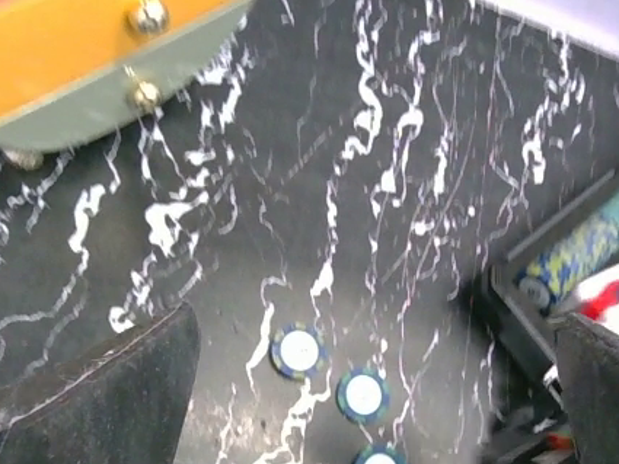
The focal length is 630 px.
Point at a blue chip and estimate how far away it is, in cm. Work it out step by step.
Pixel: (361, 393)
Opposite edges: (343, 376), (382, 415)
Apparent size = √((382 − 343)² + (415 − 376)²) = 55 px
Actual size ≈ 4.1 cm
Distance from the camera = focal length × actual size ÷ apparent size = 630 × 4.1 ÷ 55 = 47.0 cm
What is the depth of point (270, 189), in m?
0.501
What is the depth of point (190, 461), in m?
0.409
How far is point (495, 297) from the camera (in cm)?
48.3
